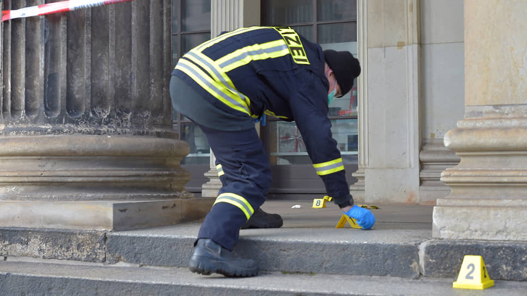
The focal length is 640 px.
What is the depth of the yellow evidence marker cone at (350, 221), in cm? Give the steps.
Opposite edges: (335, 227), (361, 227)
True size: about 15.6 cm
Apparent size = 361 - 335 = 26 px
Depth = focal length * true size / apparent size = 640 * 15.6 / 26 = 384.0 cm
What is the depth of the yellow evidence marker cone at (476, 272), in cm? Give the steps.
Opposite edges: (452, 283), (494, 283)
True size: about 18.8 cm
Apparent size = 494 - 452 = 42 px
Depth = focal length * true size / apparent size = 640 * 18.8 / 42 = 286.5 cm
